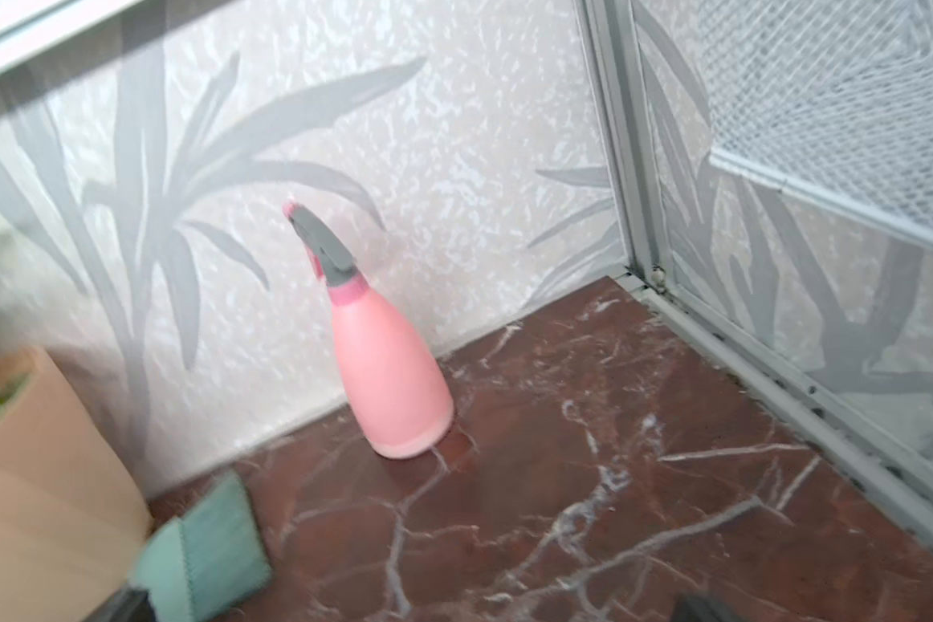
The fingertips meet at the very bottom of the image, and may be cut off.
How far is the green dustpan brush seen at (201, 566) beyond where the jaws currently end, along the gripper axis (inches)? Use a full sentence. Along where the gripper points, the separation between its tips and the green dustpan brush seen at (201, 566) is 9.7 in.
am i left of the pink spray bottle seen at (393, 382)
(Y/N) N.
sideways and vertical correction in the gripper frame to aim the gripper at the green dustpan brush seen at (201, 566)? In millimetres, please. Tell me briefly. The gripper should go 175 mm left and 291 mm down.
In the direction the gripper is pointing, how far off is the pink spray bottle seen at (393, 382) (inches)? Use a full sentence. In the pointing direction, the distance still to close between the jaws and the pink spray bottle seen at (393, 382) is 11.7 in.
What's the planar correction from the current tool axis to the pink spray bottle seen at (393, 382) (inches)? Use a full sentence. It's 0.7 in left and 6.2 in down in the gripper's frame.
